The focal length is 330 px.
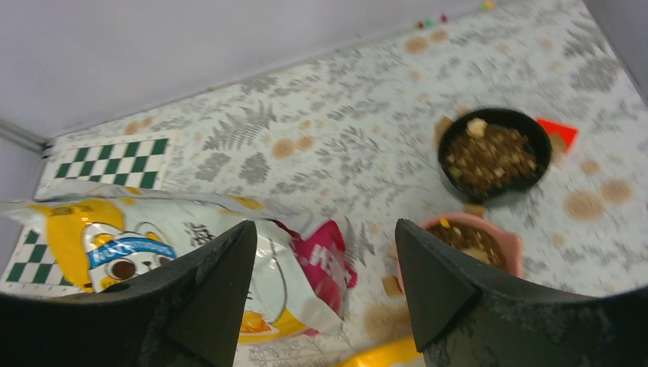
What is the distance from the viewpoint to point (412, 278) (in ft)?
0.399

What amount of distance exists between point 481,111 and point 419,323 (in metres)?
0.382

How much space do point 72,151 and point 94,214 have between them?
23.23 inches

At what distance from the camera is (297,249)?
28.7cm

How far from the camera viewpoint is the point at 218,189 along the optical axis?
0.572 m

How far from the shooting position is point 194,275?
8.5cm

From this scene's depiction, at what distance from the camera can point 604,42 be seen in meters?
0.468

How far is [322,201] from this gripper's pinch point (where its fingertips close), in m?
0.353

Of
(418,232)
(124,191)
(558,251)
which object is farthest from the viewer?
(558,251)

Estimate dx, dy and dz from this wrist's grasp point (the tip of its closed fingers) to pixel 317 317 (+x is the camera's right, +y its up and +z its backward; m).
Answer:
(-0.009, -0.113, -0.183)

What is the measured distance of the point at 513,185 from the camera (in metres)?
0.389

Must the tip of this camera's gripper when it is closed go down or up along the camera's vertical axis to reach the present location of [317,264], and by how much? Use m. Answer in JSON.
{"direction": "down", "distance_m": 0.054}

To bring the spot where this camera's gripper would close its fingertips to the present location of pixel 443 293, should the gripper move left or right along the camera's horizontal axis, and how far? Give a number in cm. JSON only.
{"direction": "right", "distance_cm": 3.2}

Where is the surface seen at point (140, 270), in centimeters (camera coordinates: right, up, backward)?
(-18.5, -8.2, -32.6)

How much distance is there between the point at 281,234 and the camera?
27.6 cm

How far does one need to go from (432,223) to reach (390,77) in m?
0.285

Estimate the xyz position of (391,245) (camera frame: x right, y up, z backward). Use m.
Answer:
(0.086, -0.078, -0.443)

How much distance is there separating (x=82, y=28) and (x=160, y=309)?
0.693 metres

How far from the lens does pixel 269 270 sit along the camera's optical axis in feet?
0.917

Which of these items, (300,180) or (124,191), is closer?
(124,191)

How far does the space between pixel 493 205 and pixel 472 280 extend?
0.380 m

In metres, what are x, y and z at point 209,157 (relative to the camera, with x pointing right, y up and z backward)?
(-0.217, 0.054, -0.609)

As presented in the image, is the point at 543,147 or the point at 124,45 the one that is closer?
the point at 543,147

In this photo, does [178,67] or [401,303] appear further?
[178,67]

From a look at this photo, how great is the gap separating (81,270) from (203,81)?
484mm

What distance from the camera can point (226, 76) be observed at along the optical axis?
68.2cm

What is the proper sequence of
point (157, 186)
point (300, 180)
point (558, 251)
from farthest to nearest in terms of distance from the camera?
point (157, 186) > point (300, 180) > point (558, 251)
